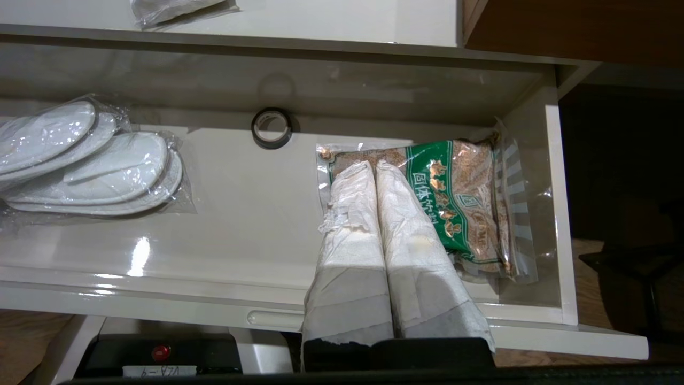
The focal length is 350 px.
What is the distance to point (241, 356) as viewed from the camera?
599mm

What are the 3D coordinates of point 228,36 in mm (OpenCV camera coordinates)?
(-120, -166, 354)

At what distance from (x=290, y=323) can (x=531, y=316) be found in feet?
0.79

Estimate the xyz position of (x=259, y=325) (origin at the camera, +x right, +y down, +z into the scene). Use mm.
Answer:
(-73, 113, 297)

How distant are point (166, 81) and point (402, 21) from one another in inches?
12.85

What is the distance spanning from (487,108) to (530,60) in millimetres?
129

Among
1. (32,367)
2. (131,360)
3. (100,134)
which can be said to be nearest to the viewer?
(100,134)

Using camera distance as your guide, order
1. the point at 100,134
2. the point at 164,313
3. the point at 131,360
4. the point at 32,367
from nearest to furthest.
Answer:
the point at 164,313 → the point at 100,134 → the point at 131,360 → the point at 32,367

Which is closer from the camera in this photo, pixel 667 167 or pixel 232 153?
pixel 232 153

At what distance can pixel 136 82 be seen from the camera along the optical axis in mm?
476

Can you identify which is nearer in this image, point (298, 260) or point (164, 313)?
point (164, 313)

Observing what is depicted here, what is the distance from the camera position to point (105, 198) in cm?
48.4

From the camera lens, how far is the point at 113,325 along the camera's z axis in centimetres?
61.4

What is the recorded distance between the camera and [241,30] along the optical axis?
1.160 ft

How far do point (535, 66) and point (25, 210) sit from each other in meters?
0.72

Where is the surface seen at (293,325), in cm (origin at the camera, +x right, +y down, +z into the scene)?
(-4.5, 11.6, 30.4)

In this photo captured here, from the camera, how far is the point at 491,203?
47.9 centimetres

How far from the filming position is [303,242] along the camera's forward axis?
19.86 inches

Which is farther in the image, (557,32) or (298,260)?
(298,260)

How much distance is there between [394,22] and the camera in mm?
349

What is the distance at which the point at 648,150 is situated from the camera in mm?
978

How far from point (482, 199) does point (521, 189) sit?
61 millimetres

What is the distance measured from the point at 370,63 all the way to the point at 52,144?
0.45 m
